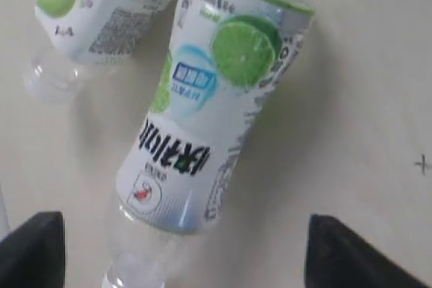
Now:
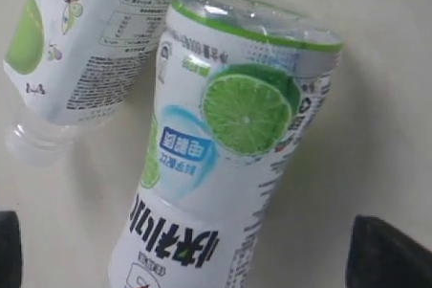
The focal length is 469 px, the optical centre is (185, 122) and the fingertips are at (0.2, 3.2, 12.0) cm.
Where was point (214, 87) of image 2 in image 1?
[222, 31]
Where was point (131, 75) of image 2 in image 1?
[142, 30]
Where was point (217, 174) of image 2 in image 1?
[215, 101]
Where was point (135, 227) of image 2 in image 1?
[144, 143]
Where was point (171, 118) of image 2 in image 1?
[185, 54]
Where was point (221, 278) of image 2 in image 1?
[207, 187]
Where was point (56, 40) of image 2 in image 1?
out of view
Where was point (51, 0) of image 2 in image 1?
out of view
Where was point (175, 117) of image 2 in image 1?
[188, 54]
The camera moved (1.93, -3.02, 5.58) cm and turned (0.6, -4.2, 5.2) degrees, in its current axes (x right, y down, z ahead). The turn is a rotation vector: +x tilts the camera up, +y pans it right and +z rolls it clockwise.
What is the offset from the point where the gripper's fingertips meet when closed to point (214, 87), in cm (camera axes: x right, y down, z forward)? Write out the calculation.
Match in image 1: (222, 31)
Lens distortion: small
Without the rotation = (222, 31) rotated by (-0.6, 4.2, -5.2) degrees = (248, 31)
Shift in y = 31 - 87 = -56 px
Pixels from centre = 31 - 122 = -91 px
Depth = (focal length × move down - pixels from centre × move ahead) / shift = (469 × (-3.02) - (-91) × 5.58) / (-56) = (-1416.38 - (-507.78)) / (-56) = -908.6 / (-56) = 16.2 cm
Right of the camera = (x - centre x) × depth / focal length = (214 - 185) × 16.2 / 469 = 1.0 cm
Down from the camera = (y - centre y) × depth / focal length = (87 - 122) × 16.2 / 469 = -1.2 cm
From the fingertips = (right, down, depth) - fingertips = (1.0, -1.2, 16.2) - (0.2, 3.2, 12.0) = (0.8, -4.4, 4.2) cm
Between the fingers? no
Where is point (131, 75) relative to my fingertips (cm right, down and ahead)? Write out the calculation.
Match in image 1: (142, 30)
Lens distortion: small
Without the rotation = (142, 30) rotated by (-0.6, 4.2, -5.2) degrees = (169, 38)
Shift in x = 169 - 131 = 38 px
Pixels from centre = 169 - 185 = -16 px
Depth = (focal length × move right - pixels from centre × move ahead) / shift = (469 × 1.93 - (-16) × 5.58) / 38 = (905.17 - (-89.28)) / 38 = 994.45 / 38 = 26.2 cm
Right of the camera = (x - centre x) × depth / focal length = (131 - 185) × 26.2 / 469 = -3.0 cm
Down from the camera = (y - centre y) × depth / focal length = (75 - 122) × 26.2 / 469 = -2.6 cm
From the fingertips = (right, down, depth) - fingertips = (-3.0, -2.6, 26.2) - (0.2, 3.2, 12.0) = (-3.2, -5.8, 14.2) cm
Between the fingers? no
